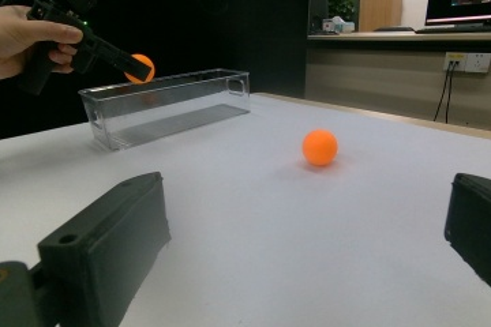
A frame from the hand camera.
what is distance of the ball to the camera
Measure in cm. Use a full sentence. From the viewpoint of this photo, the ball is 31.7 cm away.
need distance the tray at column 167, row 111 to the ball at column 319, row 149
Measure in cm. Use a full sentence. The real-world distance between the tray and the ball is approximately 24.8 cm.
how long is the thing, the tray
Measure in cm. Use a full sentence. The object referred to as the tray is roughly 25.6 cm long.
Am I right that the ball is wider than 6.8 cm? No.
